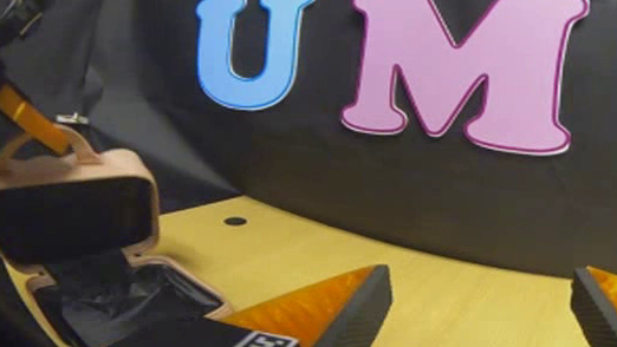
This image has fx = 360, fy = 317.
How much distance separates the camera from the spot at pixel (x=442, y=30)? Report lengths in centimetres.
Answer: 47.0 centimetres.
please estimate depth for the spot at pixel (x=494, y=277)
Report lengths in centimetres.
Answer: 55.7 centimetres.
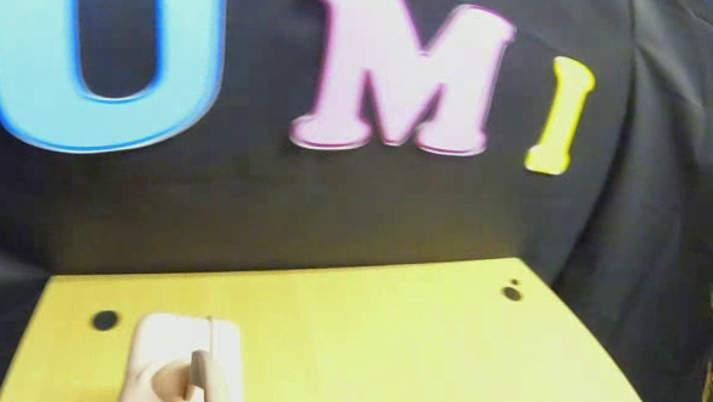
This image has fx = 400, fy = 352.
How much distance separates the camera from the spot at pixel (x=206, y=277)? Report lengths in centimetres.
Answer: 61.5 centimetres.
please estimate depth for the spot at pixel (x=127, y=120)
Report lengths in centimetres.
Answer: 42.2 centimetres.
